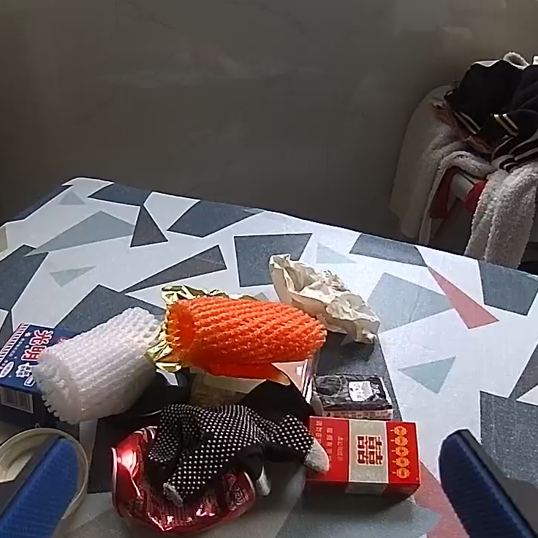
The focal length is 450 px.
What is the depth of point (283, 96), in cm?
116.6
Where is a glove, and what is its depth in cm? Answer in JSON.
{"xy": [196, 446], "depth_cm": 28.3}
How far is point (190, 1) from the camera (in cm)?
96.4
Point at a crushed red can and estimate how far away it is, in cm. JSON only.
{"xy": [140, 502], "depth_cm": 27.0}
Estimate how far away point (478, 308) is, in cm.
51.1
